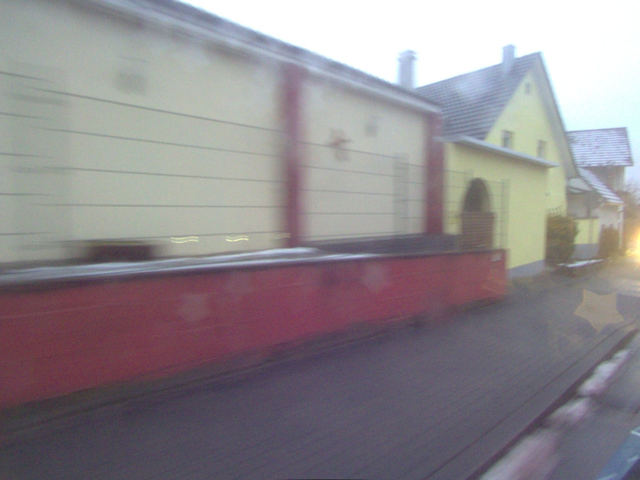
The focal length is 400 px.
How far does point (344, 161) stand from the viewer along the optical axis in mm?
7335

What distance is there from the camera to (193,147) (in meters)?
5.37

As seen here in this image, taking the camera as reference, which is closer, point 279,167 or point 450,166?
point 279,167

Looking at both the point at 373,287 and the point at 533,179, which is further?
the point at 533,179

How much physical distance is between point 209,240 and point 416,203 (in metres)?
5.08

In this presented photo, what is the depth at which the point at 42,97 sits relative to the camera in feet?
8.77

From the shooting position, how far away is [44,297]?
8.90 ft

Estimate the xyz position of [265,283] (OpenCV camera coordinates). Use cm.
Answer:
(-55, 41, 394)

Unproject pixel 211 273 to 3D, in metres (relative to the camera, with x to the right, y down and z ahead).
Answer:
(-0.97, 0.28, 3.57)

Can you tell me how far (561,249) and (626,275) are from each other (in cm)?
246

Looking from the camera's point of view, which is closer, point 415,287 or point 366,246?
point 415,287

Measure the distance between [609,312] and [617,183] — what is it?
78.6 feet

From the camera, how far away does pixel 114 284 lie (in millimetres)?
3013

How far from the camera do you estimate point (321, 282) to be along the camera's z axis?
14.7 ft

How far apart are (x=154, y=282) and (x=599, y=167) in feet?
117

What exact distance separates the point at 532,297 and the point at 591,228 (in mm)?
16014

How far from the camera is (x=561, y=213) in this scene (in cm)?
1656

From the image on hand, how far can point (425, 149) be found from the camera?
906 centimetres

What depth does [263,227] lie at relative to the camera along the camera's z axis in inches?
245

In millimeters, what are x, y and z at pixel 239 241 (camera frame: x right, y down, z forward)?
(-1210, 13, 5937)

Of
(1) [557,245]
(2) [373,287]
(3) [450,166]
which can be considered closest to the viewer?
(2) [373,287]

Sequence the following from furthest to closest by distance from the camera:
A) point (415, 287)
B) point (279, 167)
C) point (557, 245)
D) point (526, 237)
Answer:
point (557, 245) → point (526, 237) → point (279, 167) → point (415, 287)

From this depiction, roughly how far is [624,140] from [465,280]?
32471 millimetres
